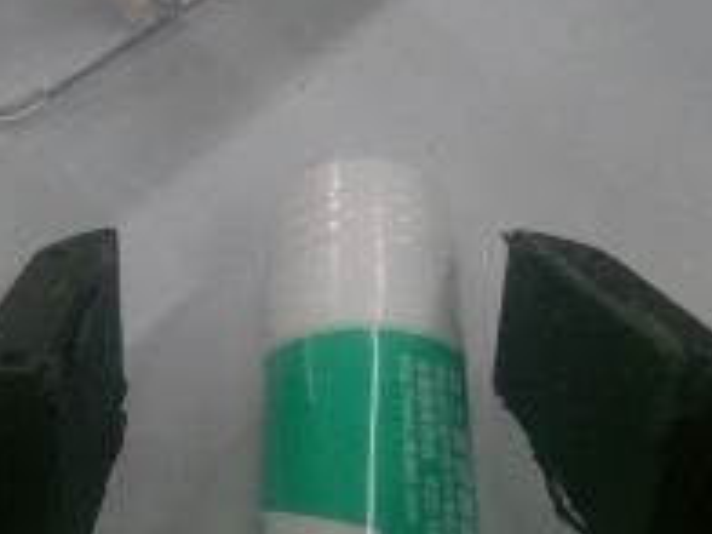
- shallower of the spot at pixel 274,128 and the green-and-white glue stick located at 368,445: green-and-white glue stick located at 368,445
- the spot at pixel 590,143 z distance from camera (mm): 151
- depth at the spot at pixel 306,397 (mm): 91
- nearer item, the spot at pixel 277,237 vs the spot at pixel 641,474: spot at pixel 641,474
